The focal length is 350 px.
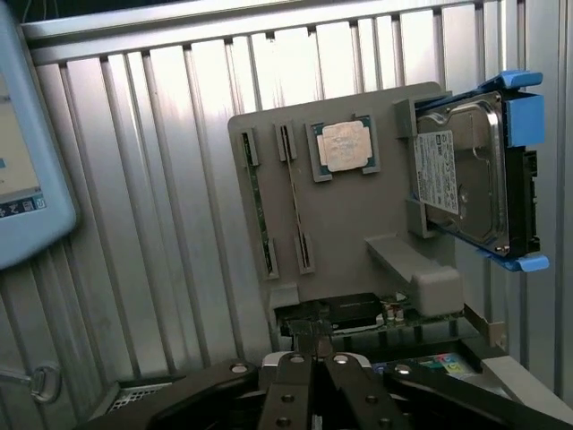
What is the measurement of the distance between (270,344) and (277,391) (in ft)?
1.047

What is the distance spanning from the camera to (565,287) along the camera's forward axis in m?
0.382

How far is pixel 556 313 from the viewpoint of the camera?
0.389 m

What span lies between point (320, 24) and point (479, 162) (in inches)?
8.12

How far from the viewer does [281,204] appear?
35.0 cm

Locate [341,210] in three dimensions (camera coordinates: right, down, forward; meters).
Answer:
(0.056, -0.009, 0.352)

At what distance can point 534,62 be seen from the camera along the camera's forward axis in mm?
340

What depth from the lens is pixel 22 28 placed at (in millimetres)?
326

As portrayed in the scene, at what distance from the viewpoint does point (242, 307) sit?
1.251ft

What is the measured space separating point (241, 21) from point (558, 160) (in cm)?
34.7

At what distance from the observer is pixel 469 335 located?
38.1 centimetres

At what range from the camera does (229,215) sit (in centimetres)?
36.2

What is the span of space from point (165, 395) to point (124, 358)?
0.353 metres

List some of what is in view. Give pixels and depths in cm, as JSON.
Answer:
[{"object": "ram", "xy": [257, 210], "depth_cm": 33.1}, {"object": "grey holder", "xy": [350, 228], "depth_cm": 35.6}]

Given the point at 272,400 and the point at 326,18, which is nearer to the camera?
the point at 272,400

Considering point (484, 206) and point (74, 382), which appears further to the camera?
point (74, 382)

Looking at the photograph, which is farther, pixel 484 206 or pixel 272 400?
pixel 484 206

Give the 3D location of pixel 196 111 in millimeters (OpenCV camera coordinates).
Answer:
(-87, -106, 347)
